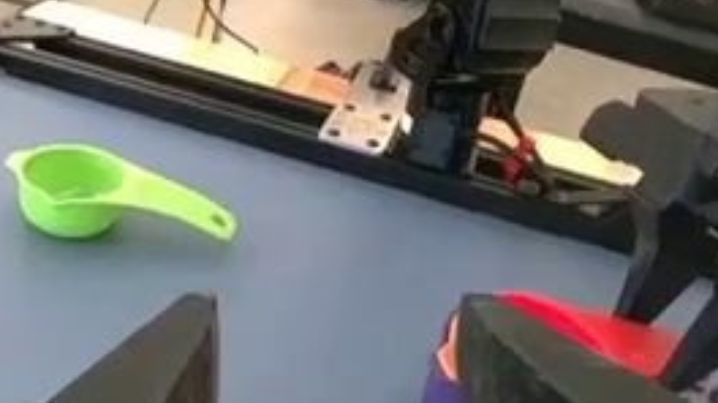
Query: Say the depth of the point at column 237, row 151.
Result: About 0.647 meters
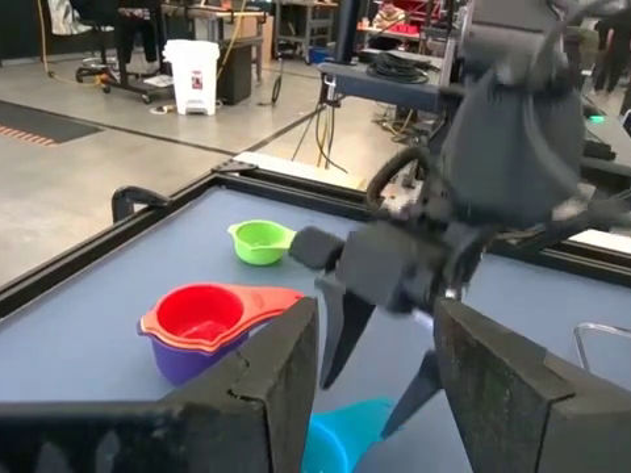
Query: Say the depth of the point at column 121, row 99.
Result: About 4.200 meters
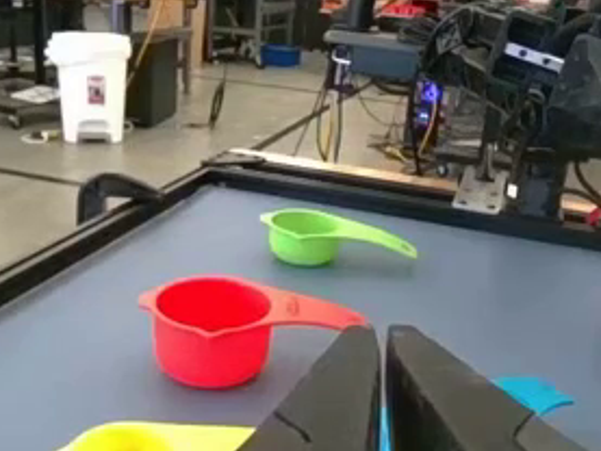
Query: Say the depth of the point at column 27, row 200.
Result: About 3.170 meters
